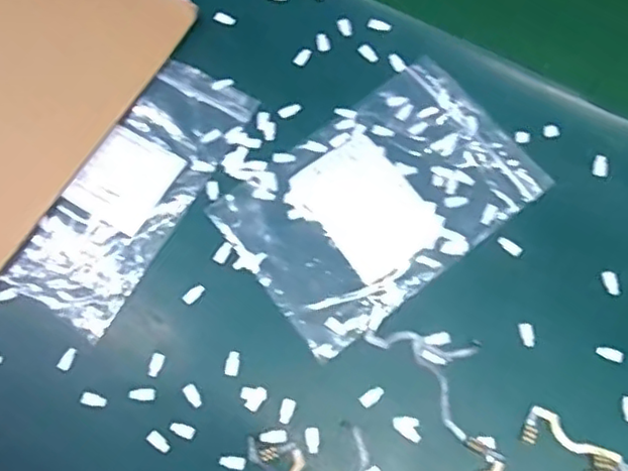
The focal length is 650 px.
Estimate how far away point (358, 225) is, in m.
0.337
